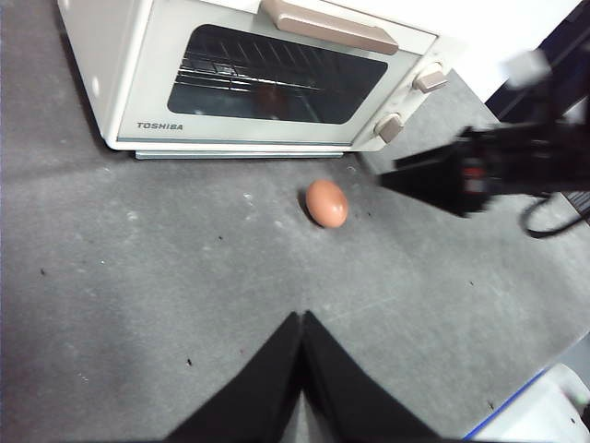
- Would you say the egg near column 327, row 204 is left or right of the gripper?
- right
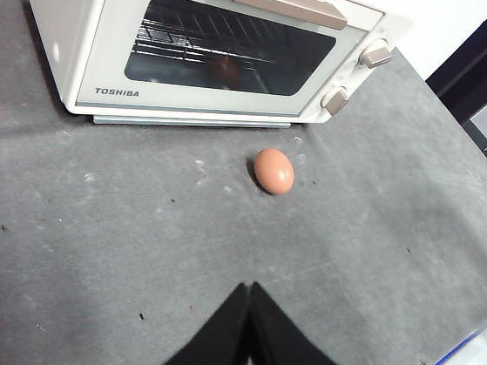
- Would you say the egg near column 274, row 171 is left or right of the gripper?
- right
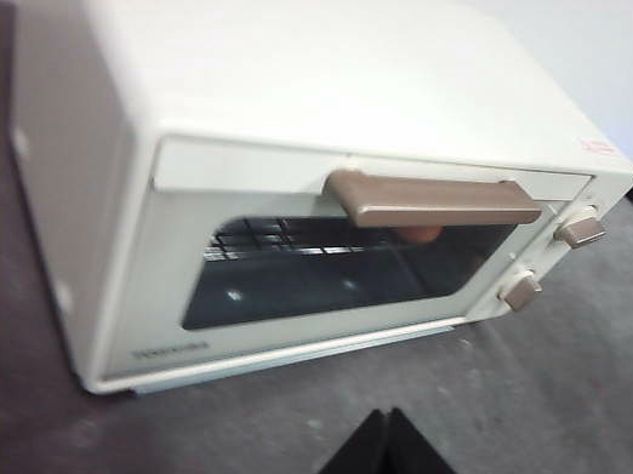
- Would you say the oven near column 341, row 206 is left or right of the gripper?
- left
